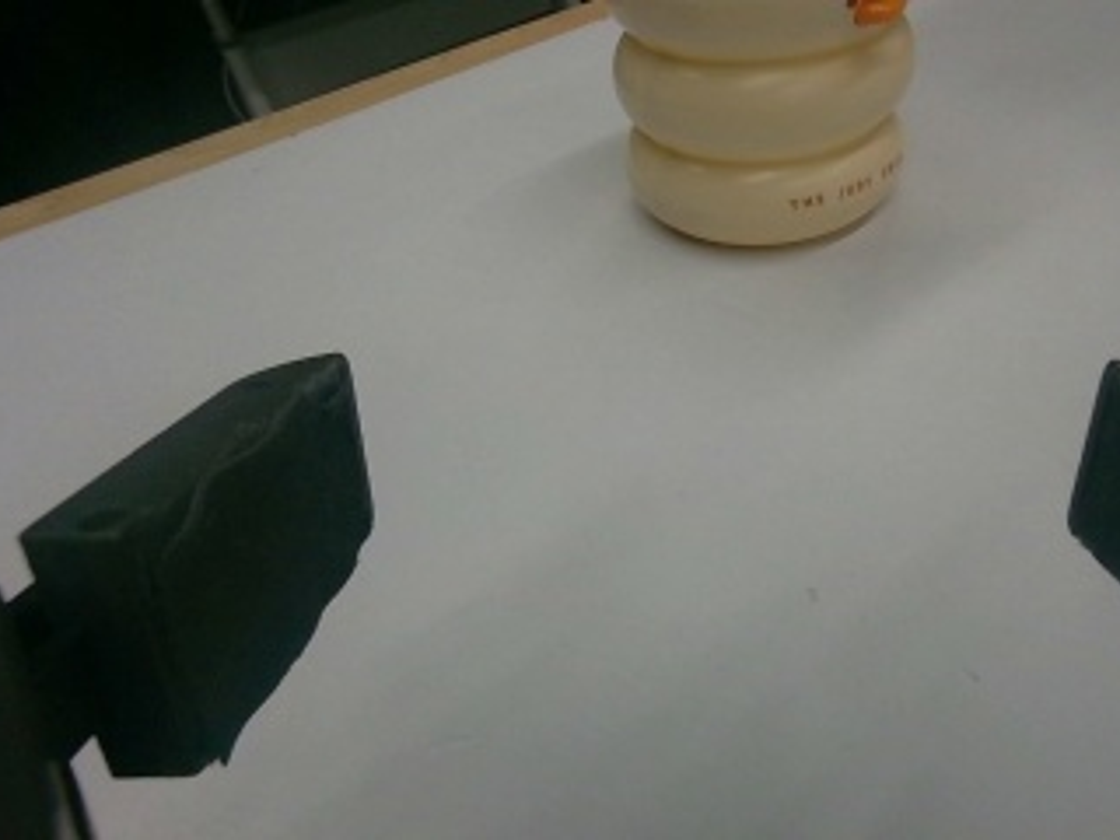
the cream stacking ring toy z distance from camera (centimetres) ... 23.7
